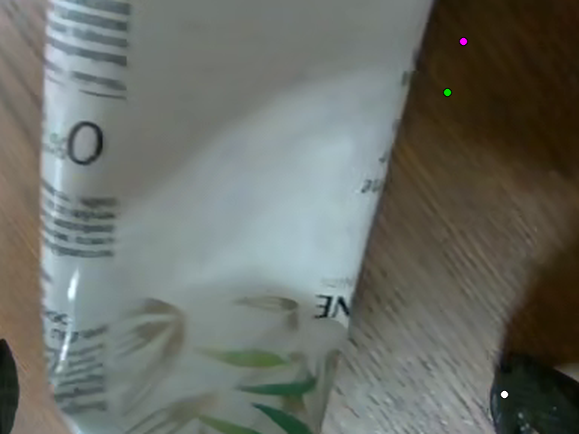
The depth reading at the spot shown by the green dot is 9.1 cm.
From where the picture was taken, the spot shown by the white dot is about 9.6 cm away.
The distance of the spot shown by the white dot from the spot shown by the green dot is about 5.7 cm.
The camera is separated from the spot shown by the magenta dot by 8.8 cm.
